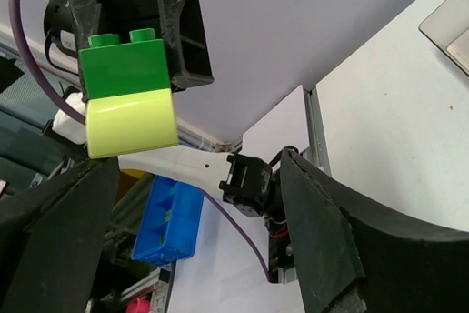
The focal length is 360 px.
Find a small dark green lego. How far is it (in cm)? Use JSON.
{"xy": [130, 67], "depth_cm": 13.6}
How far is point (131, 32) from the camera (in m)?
0.15
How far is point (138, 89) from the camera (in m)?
0.14
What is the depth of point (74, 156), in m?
0.56
